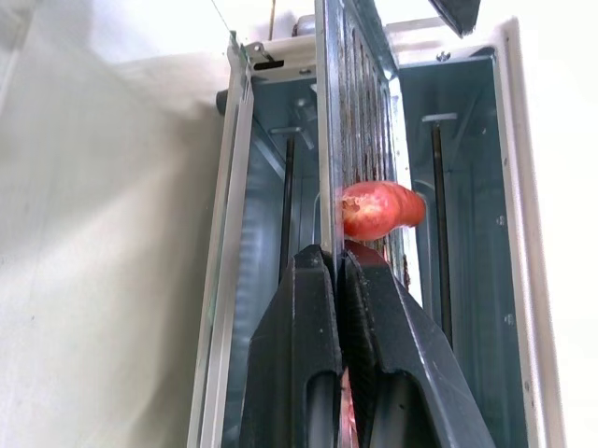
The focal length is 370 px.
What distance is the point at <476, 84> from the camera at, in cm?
20.9 cm from the camera.
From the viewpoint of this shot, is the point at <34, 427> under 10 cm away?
nope
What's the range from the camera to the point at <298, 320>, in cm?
Its depth is about 6.2 cm.
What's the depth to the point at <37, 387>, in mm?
Looks like 144 mm.
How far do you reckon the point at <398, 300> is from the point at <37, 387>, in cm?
Around 15.2 cm, point to point.
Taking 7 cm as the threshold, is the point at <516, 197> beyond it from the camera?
yep
